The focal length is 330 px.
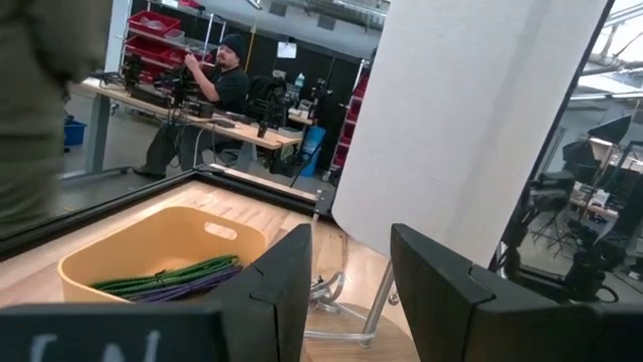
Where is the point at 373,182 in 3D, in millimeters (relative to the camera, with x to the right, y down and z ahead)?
(41, -1, 276)

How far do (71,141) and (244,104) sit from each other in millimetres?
1821

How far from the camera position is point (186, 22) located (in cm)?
455.2

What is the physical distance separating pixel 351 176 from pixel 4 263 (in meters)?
0.396

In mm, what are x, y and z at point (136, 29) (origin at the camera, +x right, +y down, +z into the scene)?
(-2441, -2000, 4175)

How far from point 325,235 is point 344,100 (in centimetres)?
411.0

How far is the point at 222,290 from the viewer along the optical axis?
0.063m

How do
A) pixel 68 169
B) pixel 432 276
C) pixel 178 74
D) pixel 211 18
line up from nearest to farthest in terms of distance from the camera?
pixel 432 276 < pixel 178 74 < pixel 68 169 < pixel 211 18

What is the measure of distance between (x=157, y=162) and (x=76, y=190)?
2.237 ft

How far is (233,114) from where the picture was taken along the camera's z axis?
2.511 metres

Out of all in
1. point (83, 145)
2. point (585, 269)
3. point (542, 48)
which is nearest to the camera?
point (542, 48)

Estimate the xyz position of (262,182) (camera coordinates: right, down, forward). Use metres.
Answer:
(-0.170, -0.004, 0.901)

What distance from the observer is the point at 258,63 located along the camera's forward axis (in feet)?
15.018

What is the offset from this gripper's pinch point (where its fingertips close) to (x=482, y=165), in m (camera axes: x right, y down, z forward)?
(0.107, -0.033, 0.130)

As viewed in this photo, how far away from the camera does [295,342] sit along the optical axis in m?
0.079

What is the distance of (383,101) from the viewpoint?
0.263 meters

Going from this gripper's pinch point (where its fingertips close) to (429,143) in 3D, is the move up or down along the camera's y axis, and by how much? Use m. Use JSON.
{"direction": "up", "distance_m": 0.050}

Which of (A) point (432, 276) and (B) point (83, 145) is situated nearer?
(A) point (432, 276)

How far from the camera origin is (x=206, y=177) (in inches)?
31.98

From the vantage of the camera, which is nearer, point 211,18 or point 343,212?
point 343,212

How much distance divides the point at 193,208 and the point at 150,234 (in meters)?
0.066

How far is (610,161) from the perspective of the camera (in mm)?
3557

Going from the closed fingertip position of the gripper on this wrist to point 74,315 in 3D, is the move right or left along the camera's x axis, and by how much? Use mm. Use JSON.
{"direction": "left", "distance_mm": 37}

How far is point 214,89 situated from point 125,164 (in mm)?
1395

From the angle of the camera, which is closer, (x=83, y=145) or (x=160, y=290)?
(x=160, y=290)

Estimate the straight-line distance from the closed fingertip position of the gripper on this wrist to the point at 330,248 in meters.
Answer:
0.547

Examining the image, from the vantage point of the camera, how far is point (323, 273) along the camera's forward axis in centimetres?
54.5
